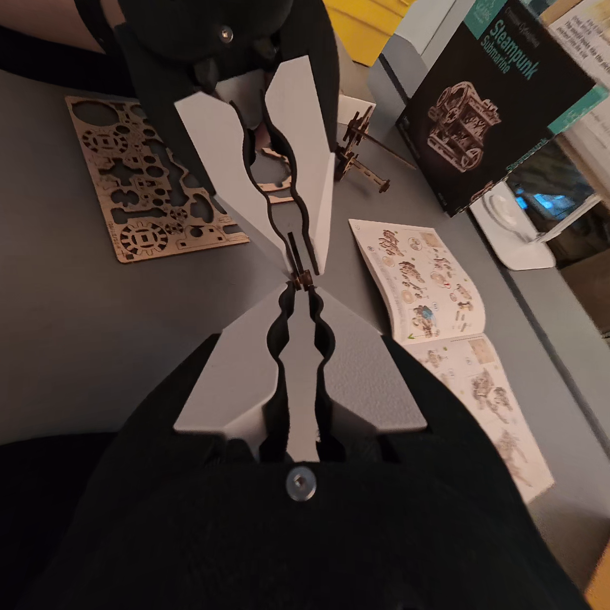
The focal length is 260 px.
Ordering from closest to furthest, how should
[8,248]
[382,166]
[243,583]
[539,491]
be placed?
[243,583] < [8,248] < [539,491] < [382,166]

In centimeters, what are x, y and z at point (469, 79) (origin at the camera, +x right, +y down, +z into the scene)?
(20.8, -28.7, 32.5)

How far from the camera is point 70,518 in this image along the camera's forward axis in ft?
0.37

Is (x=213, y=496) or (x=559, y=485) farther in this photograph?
(x=559, y=485)

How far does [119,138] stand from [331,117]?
20.1cm

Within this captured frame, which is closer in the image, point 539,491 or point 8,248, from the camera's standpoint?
point 8,248

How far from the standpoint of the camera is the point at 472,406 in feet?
0.82

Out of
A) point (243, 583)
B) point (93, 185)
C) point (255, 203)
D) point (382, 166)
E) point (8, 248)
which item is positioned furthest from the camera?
point (382, 166)

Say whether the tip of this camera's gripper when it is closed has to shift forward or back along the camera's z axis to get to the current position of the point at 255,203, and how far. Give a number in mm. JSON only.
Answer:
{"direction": "back", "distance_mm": 21}

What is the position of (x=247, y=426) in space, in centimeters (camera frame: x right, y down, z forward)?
(-1.5, 3.2, 6.7)

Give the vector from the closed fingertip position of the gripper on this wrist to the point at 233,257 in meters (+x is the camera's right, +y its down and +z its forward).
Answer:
(-0.059, -0.027, 0.065)

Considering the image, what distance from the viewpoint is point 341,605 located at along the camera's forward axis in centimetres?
3.7

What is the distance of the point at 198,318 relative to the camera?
187 mm

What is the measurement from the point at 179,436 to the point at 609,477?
0.46 m

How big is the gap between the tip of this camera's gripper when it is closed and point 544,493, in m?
0.31

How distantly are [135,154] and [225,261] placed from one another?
12.1 centimetres

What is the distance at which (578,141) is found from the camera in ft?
0.96

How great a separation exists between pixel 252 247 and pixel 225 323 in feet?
0.25

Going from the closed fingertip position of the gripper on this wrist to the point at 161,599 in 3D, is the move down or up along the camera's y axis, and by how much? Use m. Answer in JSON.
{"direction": "down", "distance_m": 0.056}

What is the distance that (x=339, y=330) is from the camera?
0.316 feet

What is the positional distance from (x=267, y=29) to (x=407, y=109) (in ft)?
1.31

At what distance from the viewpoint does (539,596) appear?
3.8cm

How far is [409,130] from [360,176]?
0.537ft

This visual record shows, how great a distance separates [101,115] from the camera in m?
0.22

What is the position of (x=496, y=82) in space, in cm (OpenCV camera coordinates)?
(22.5, -26.2, 30.1)

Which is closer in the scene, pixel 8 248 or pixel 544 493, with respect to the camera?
pixel 8 248

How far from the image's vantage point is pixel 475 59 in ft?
1.03
